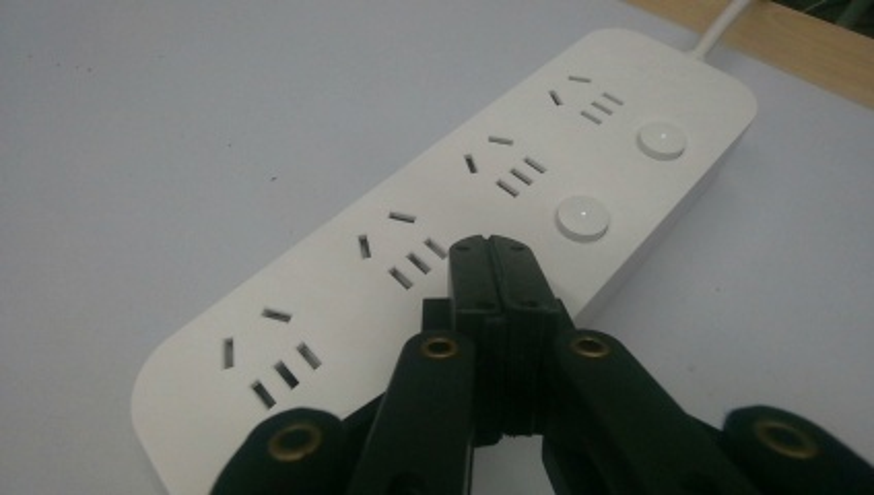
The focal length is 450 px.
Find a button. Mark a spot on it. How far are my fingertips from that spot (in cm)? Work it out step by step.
Where the fingertips would meet: at (471, 273), depth ≈ 11.2 cm
Button: at (580, 215), depth ≈ 12.4 cm
Ahead = object depth − fingertip depth = 12.4 − 11.2 = 1.2 cm
Right of the fingertips ≈ 3.1 cm
Down from the fingertips ≈ -1.5 cm
Straight-line distance = √(ahead² + right² + down²) = √(1.2² + 3.1² + (-1.5)²) = 3.6 cm
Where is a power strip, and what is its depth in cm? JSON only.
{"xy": [572, 170], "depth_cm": 13.5}
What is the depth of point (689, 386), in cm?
13.4
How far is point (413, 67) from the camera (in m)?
0.213
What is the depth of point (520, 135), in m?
0.143
